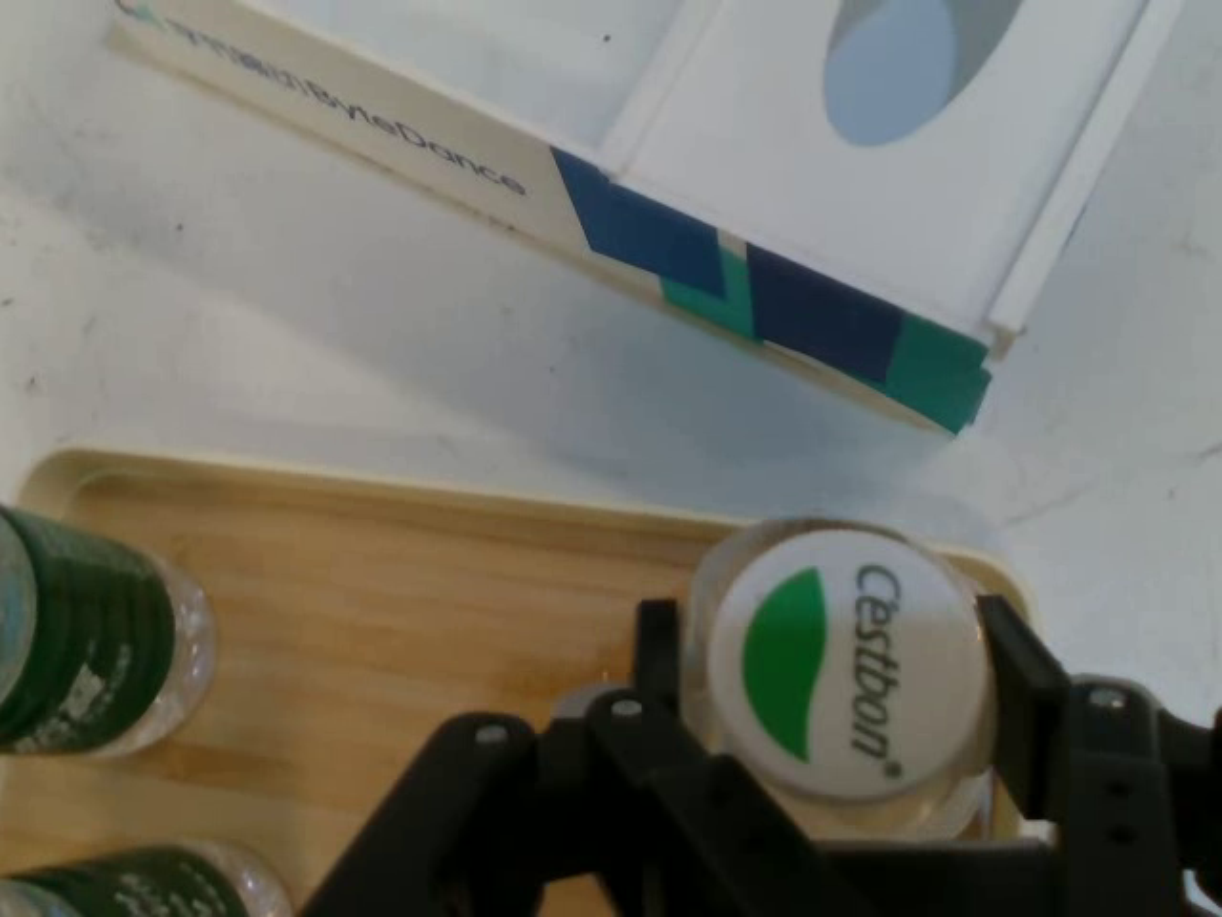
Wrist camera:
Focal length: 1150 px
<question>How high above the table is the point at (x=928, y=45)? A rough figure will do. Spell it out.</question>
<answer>three inches</answer>
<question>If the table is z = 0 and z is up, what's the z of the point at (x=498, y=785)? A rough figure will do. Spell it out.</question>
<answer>eight inches</answer>
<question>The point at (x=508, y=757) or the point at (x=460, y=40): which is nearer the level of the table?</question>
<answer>the point at (x=460, y=40)</answer>
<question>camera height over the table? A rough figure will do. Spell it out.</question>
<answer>thirteen inches</answer>
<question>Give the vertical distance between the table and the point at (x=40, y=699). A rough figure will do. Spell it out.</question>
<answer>three inches</answer>
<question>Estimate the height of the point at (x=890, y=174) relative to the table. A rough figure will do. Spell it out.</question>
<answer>three inches</answer>
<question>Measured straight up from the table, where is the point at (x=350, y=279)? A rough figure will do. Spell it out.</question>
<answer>zero inches</answer>
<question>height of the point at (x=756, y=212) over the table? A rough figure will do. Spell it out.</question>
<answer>three inches</answer>
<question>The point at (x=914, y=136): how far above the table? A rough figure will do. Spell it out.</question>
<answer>three inches</answer>
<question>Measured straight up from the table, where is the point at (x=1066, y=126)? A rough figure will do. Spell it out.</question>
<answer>three inches</answer>
